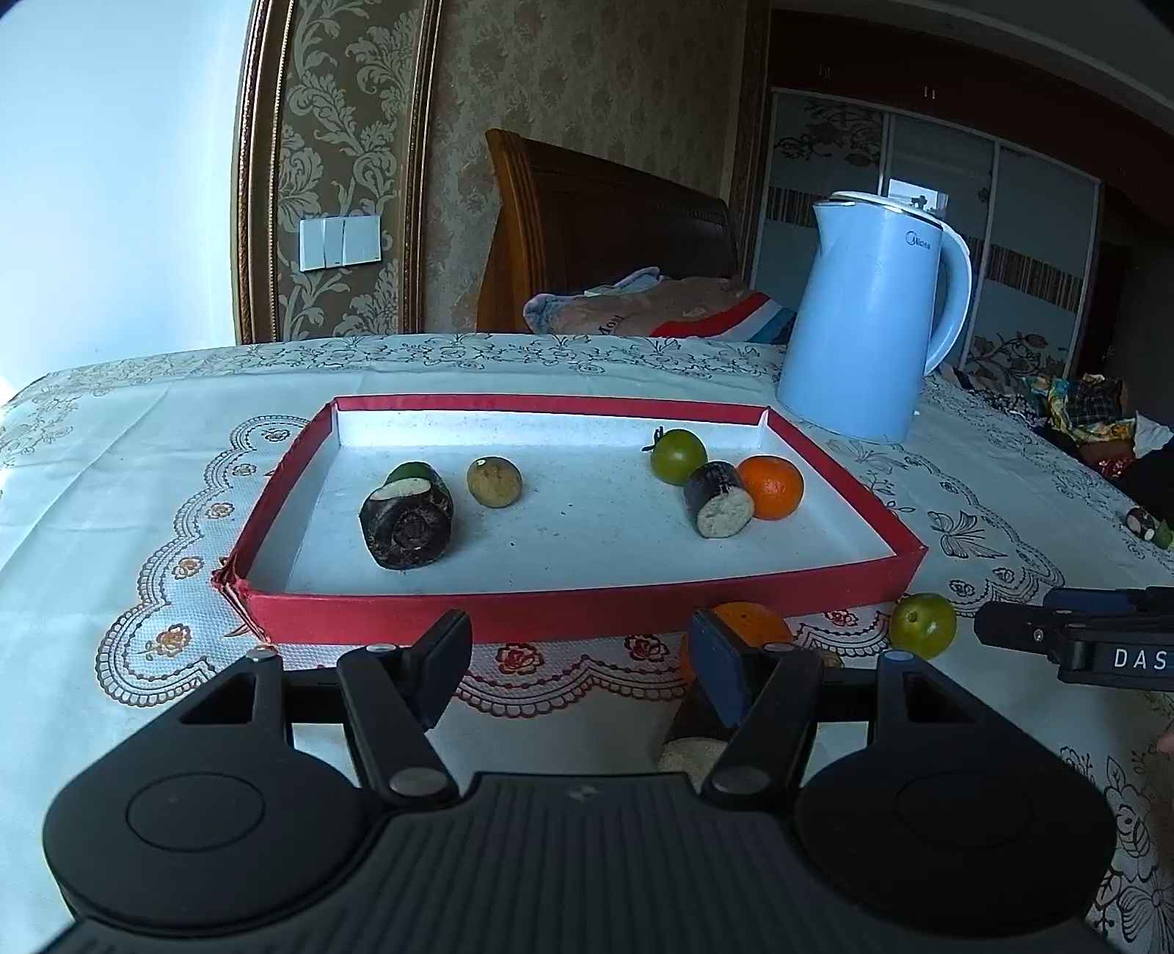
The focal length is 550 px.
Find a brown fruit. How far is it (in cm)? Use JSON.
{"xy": [493, 481], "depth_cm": 28.7}
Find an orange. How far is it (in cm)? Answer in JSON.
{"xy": [771, 486], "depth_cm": 30.3}
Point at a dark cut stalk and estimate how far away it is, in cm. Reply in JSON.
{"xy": [408, 517], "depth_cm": 22.8}
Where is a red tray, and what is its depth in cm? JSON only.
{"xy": [573, 605], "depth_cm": 20.1}
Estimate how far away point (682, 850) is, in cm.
4.8
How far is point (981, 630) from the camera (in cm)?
18.4
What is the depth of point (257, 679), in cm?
8.0
